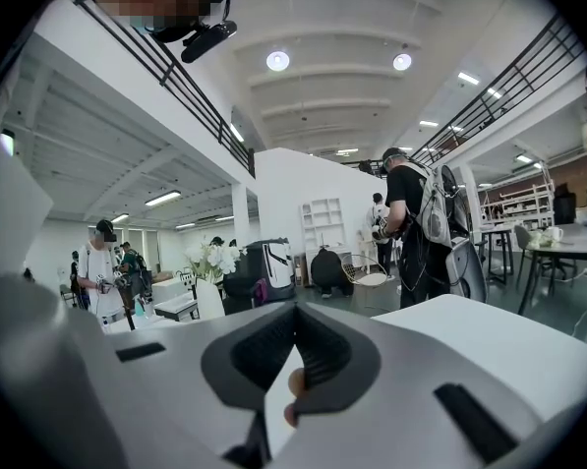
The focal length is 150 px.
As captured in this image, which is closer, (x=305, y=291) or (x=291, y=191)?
(x=305, y=291)

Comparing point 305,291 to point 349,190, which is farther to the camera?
point 349,190

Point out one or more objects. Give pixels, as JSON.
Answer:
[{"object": "backpack", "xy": [436, 208]}]

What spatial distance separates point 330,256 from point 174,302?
2.34m

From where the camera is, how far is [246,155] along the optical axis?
4.15 metres

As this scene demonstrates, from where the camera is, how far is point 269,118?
18.815ft

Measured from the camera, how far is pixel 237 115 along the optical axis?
428.3cm

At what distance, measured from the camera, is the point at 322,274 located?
7.651 feet

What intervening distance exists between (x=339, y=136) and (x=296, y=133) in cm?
259.5

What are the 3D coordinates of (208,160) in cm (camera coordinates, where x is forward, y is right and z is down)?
(203.5, -135.0, -116.5)

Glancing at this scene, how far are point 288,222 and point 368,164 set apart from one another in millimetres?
4973

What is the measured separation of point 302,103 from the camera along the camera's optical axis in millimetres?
5094

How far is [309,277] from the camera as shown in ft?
10.69

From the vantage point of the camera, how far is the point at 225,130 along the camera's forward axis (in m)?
2.83

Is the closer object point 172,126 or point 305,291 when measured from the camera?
point 172,126

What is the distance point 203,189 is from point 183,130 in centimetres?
246.7

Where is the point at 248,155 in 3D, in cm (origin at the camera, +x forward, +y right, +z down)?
(429.8, -145.0, -250.3)

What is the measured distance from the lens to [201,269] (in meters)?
0.35
